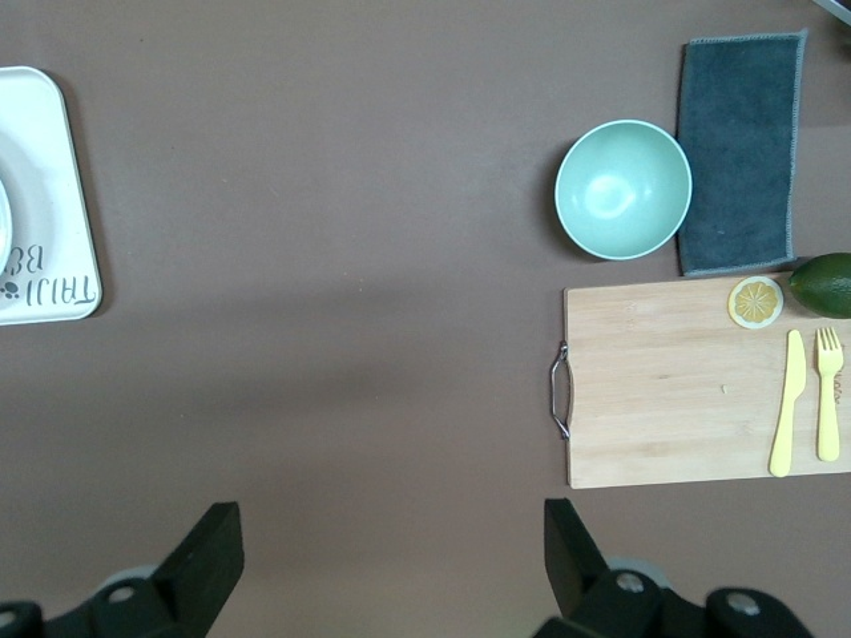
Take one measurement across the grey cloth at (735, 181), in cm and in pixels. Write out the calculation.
Physical size ≈ 23.9 cm
Opposite edges: (731, 271), (744, 36)
Size in the image = √((744 - 731)² + (271 - 36)²) = 235 px
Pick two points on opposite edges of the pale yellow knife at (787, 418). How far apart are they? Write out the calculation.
Physical size ≈ 17.0 cm
Opposite edges: (779, 476), (800, 333)
Size in the image = √((800 - 779)² + (476 - 333)²) = 145 px
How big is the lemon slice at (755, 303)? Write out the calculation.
Physical size ≈ 5.9 cm
Opposite edges: (728, 303), (782, 303)
Size in the image = 782 - 728 = 54 px
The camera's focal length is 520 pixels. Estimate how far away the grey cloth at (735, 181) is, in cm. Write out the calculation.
Depth = focal length × physical size / size in the image = 520 × 23.9 / 235 = 52.9 cm
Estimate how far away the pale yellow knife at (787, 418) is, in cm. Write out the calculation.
Depth = focal length × physical size / size in the image = 520 × 17.0 / 145 = 61.0 cm
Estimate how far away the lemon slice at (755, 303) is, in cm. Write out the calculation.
Depth = focal length × physical size / size in the image = 520 × 5.9 / 54 = 56.8 cm
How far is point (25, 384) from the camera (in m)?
0.60
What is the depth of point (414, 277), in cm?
57.0
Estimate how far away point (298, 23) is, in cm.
52.4
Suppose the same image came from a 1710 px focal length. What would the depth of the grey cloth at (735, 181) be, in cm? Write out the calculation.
Depth = focal length × physical size / size in the image = 1710 × 23.9 / 235 = 173.9 cm
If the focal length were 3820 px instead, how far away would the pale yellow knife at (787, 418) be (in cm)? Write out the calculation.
Depth = focal length × physical size / size in the image = 3820 × 17.0 / 145 = 447.9 cm
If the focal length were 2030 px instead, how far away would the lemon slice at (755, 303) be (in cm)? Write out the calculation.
Depth = focal length × physical size / size in the image = 2030 × 5.9 / 54 = 221.8 cm
